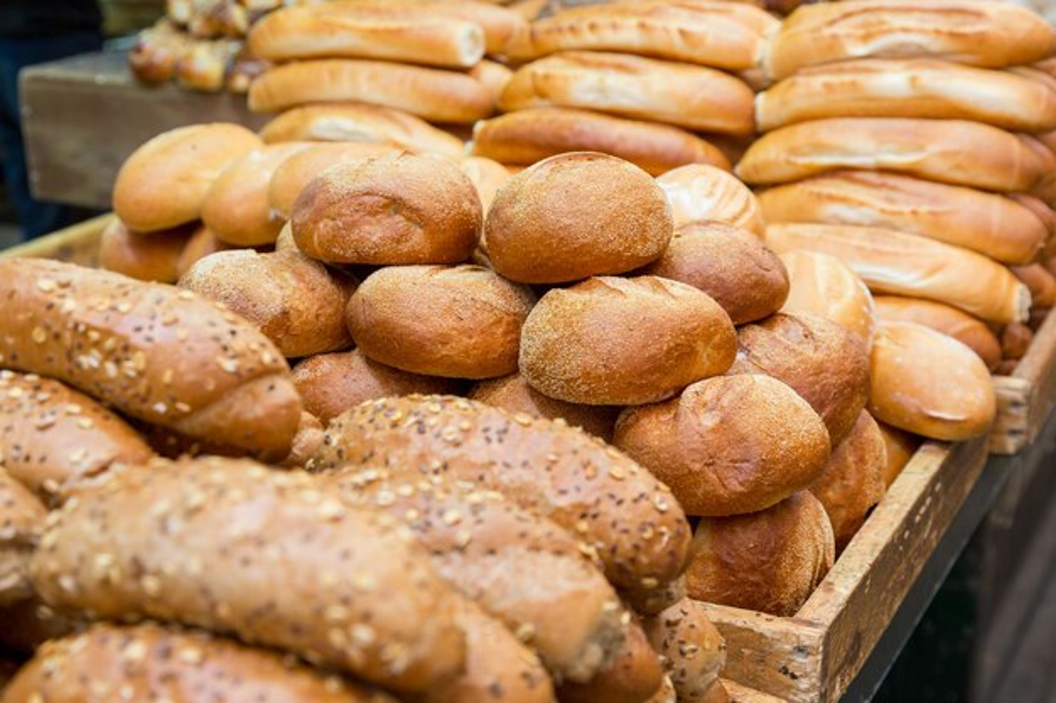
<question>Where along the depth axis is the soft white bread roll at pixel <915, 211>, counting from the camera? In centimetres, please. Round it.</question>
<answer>140 cm from the camera.</answer>
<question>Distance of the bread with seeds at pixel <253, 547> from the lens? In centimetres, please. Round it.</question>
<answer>Depth: 83 cm.</answer>
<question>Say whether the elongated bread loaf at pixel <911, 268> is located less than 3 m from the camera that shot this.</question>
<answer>Yep.</answer>
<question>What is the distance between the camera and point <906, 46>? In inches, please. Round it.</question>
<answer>Approximately 57 in.</answer>
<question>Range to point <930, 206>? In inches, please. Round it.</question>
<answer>Around 55 in.</answer>
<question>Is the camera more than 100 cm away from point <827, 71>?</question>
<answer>Yep.</answer>
